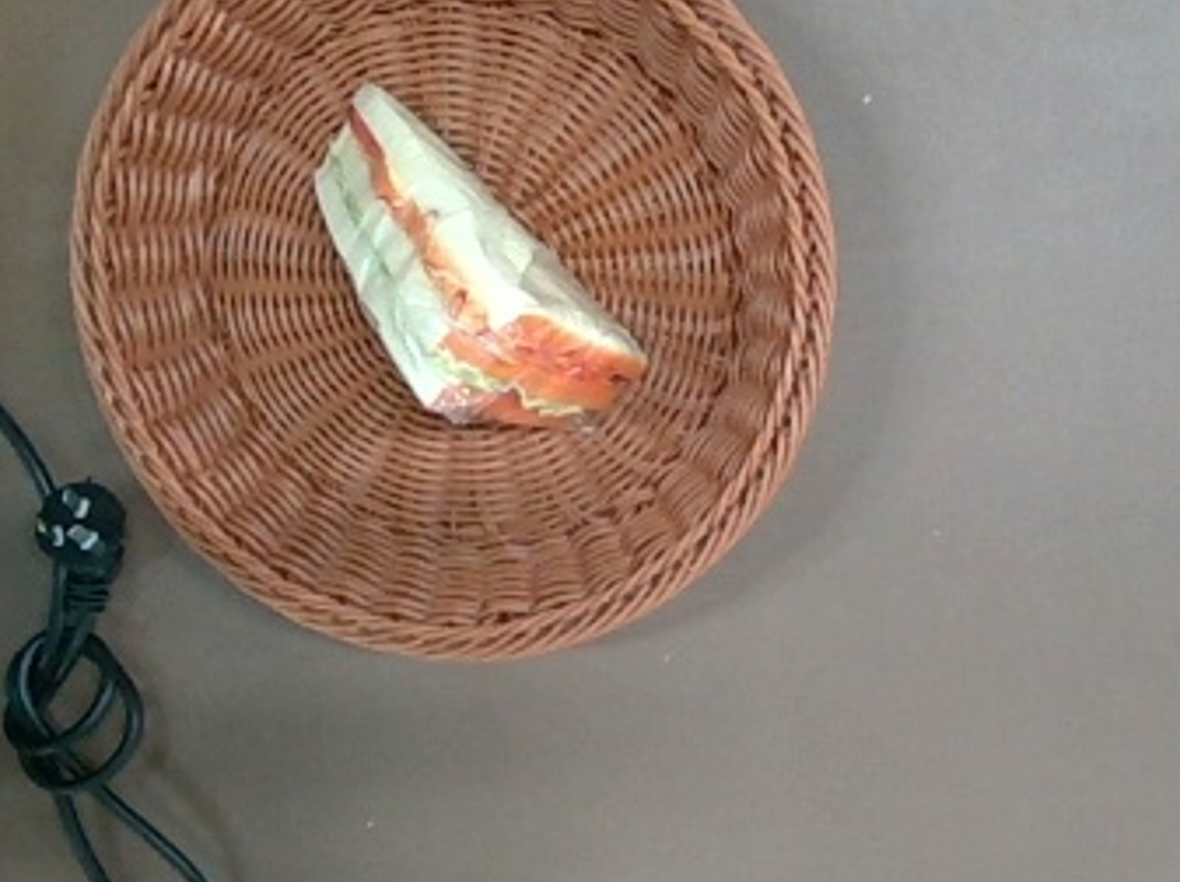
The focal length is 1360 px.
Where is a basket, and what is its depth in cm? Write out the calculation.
Pixel: (547, 36)
Opposite edges: (75, 266), (835, 266)
Size in pixels = 835 - 75 = 760 px
Actual size ≈ 28.8 cm
Depth = focal length * actual size / size in pixels = 1360 * 28.8 / 760 = 51.5 cm
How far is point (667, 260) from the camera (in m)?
0.543
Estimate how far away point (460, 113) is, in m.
0.532
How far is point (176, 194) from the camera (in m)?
0.534
